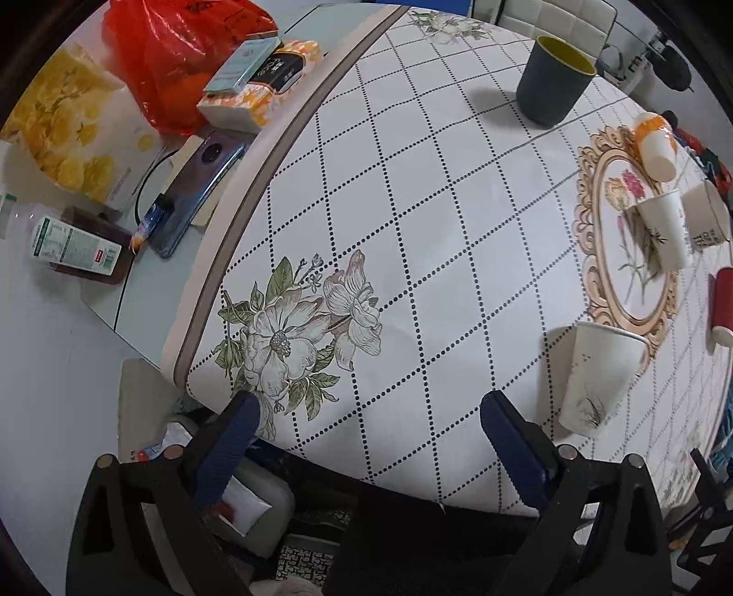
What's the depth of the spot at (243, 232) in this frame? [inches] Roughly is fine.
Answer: It's about 10 in away.
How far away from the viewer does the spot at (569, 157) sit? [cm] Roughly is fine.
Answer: 22 cm from the camera.
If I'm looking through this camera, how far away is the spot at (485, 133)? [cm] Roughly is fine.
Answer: Looks like 23 cm.
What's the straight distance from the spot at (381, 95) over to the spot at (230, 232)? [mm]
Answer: Roughly 222 mm in a straight line.
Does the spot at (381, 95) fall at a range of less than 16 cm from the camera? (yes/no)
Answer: No
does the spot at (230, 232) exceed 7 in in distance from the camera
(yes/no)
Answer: Yes
